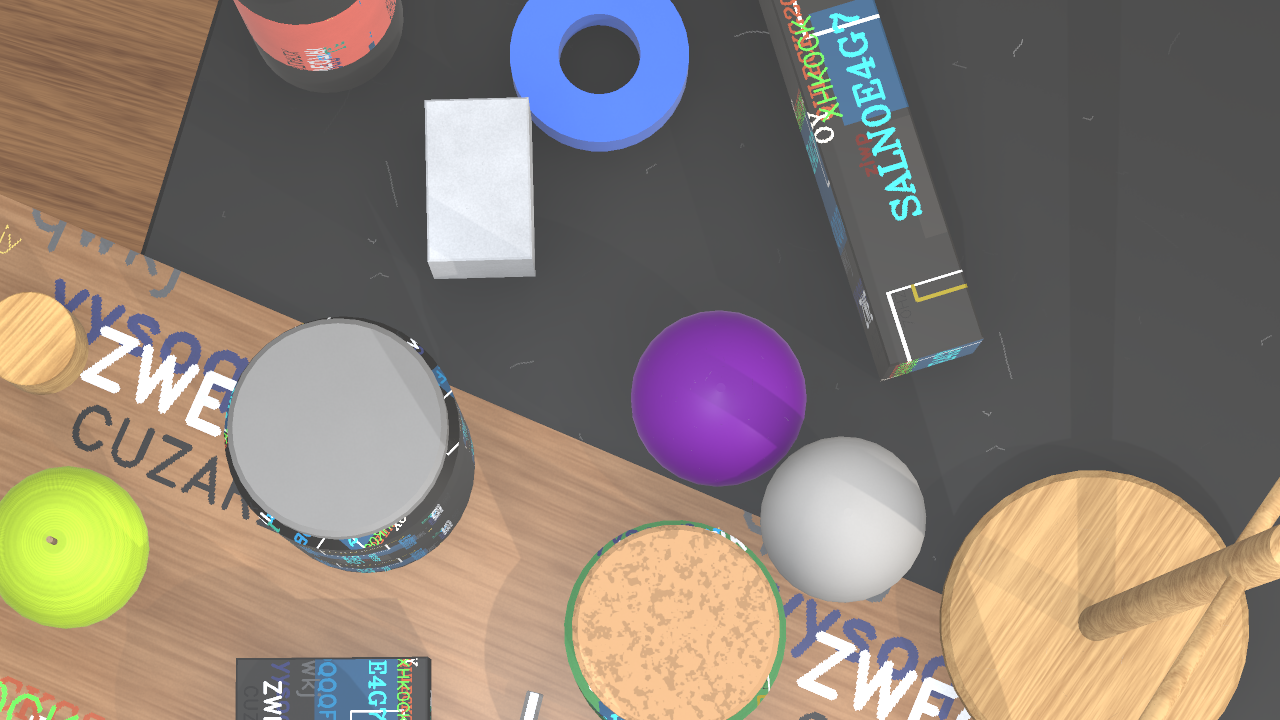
The camera's distance to the jar at pixel (674, 626) comes out to 1.2m.
The jar at pixel (674, 626) and the spot at pixel (1070, 514) are 0.2m apart.
The distance of the cylinder at pixel (40, 344) from the box at pixel (479, 188) is about 0.2m.
The camera's distance to the cylinder at pixel (40, 344) comes out to 1.3m.
